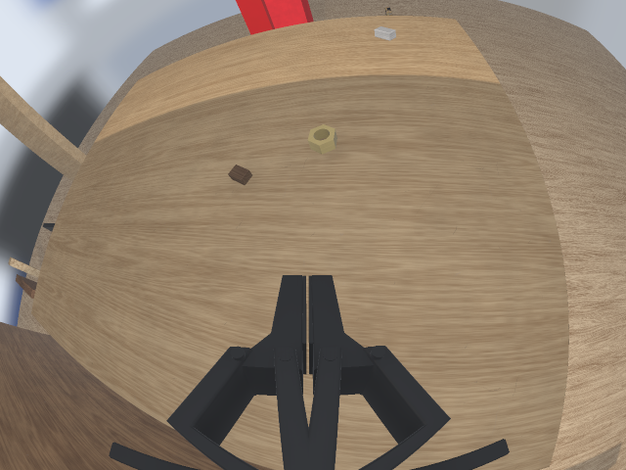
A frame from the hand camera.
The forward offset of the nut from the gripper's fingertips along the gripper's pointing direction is 316 millimetres.
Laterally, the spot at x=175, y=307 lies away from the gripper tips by 192 millimetres left.
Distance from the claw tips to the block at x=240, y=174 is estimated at 301 millimetres.
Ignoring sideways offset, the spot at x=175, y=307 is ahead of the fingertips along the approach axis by 140 millimetres.
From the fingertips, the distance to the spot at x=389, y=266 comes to 192 millimetres.
